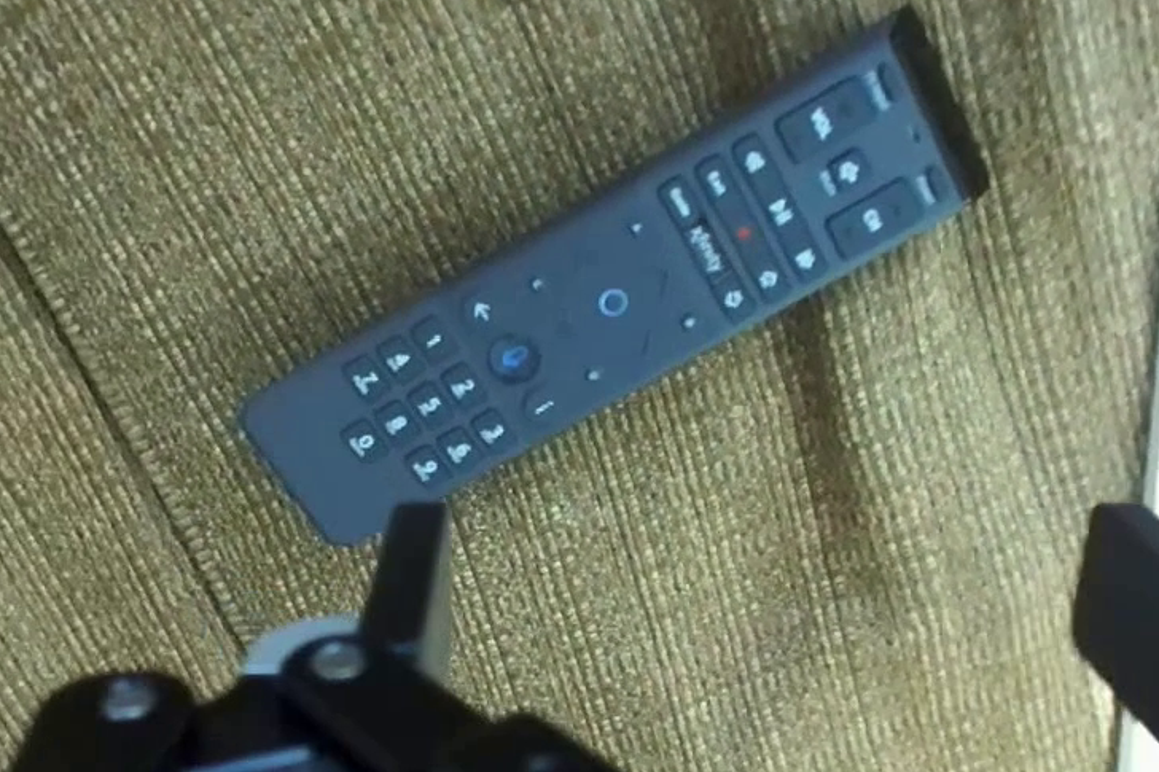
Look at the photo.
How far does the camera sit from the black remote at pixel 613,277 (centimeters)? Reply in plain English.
The black remote at pixel 613,277 is at a depth of 26.6 cm.

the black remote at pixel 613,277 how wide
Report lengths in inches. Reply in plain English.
The real-world width of the black remote at pixel 613,277 is close to 1.7 in.

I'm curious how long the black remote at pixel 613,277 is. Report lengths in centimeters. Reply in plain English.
The span of the black remote at pixel 613,277 along its longest direction is 17.8 cm.

